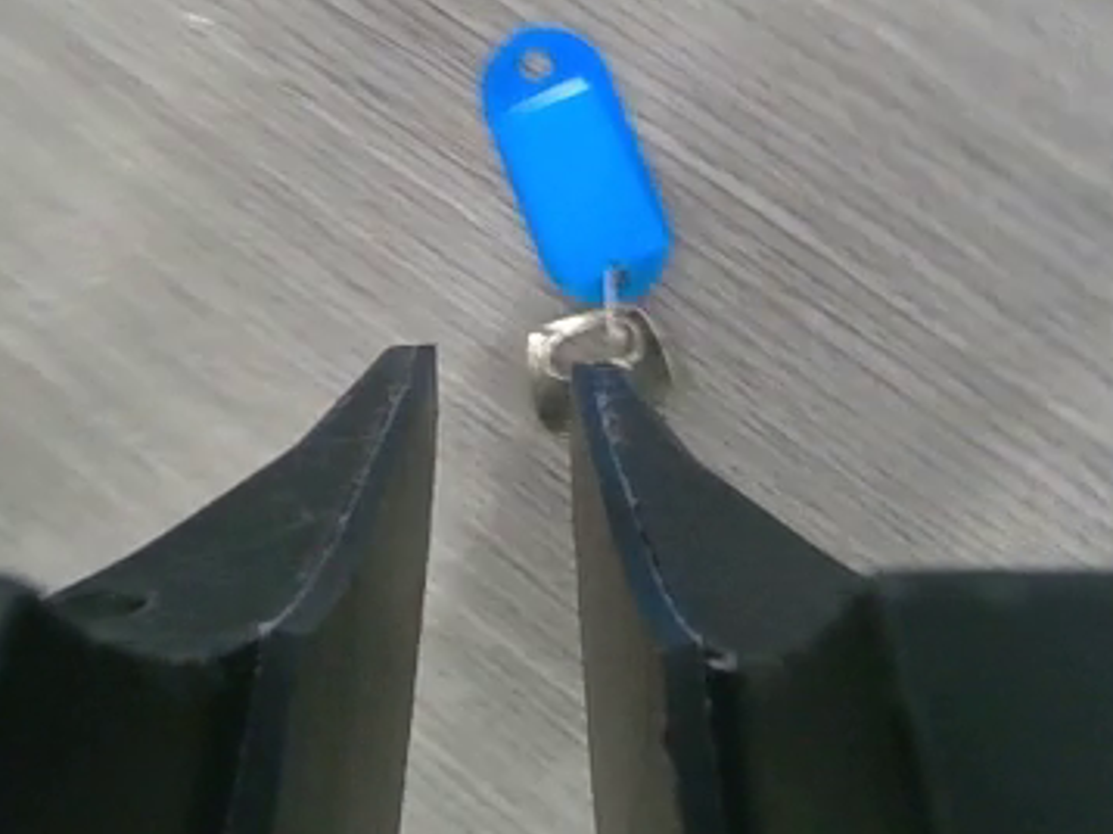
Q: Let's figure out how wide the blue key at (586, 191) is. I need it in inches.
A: Roughly 0.9 in
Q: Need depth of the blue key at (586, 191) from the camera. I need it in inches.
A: Roughly 8.0 in
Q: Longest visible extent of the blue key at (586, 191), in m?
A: Roughly 0.049 m
